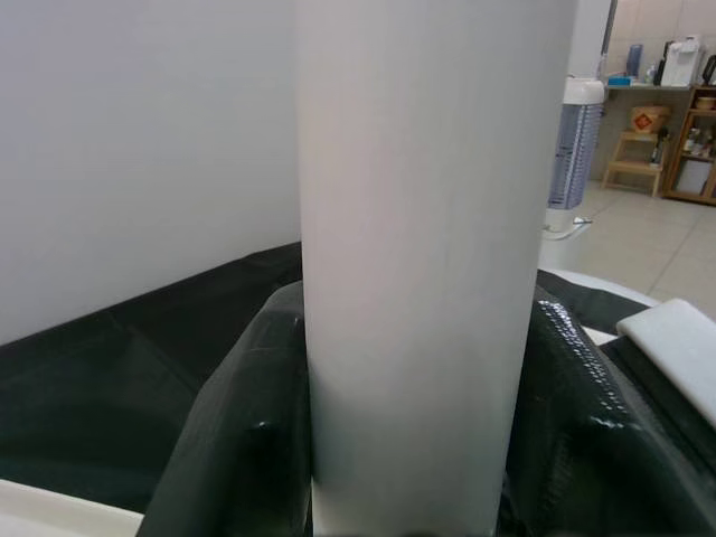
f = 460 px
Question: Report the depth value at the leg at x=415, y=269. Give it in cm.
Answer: Roughly 5.5 centimeters.

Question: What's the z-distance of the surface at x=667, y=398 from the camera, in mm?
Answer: Close to 97 millimeters.

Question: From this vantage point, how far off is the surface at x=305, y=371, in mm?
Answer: Estimated at 66 millimeters.

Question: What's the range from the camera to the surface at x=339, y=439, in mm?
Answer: It's 65 millimeters away.

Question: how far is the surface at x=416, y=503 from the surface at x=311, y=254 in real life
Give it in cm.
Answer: It's about 3.9 centimeters.

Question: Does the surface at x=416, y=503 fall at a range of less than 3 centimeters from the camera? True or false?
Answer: false

